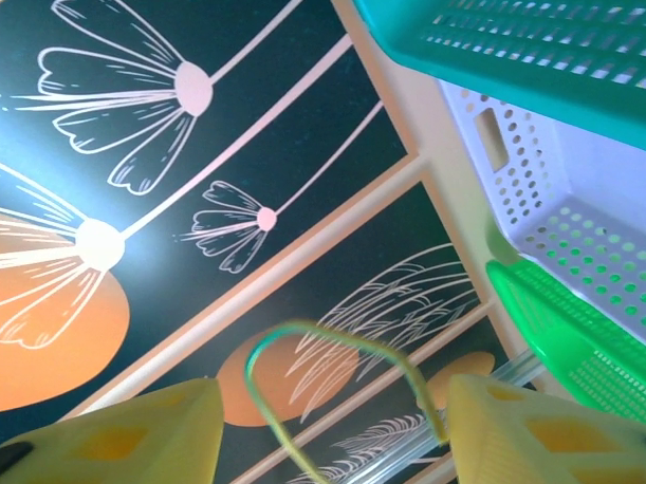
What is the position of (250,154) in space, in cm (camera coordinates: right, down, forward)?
(-6.9, -8.2, 39.4)

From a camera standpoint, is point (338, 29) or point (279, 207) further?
point (279, 207)

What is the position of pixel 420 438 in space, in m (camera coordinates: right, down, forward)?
(0.206, 0.415, 0.876)

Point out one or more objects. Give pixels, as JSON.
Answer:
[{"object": "cable", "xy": [326, 333]}]

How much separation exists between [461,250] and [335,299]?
0.195m

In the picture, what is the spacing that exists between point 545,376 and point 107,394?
0.797m

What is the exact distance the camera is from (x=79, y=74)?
308 mm

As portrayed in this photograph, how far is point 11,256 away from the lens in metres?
0.365

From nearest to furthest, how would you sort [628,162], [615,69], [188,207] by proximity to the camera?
[615,69] → [628,162] → [188,207]

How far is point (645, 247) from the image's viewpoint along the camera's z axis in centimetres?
36.3

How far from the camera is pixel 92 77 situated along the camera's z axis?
1.025ft

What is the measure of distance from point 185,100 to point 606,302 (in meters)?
0.397

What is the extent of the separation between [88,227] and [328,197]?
0.771 feet

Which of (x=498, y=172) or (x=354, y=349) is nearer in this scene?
(x=498, y=172)

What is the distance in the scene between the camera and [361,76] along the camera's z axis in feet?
1.279

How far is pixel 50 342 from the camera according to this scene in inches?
16.93

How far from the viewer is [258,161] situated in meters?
0.401

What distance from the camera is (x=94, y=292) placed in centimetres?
41.6
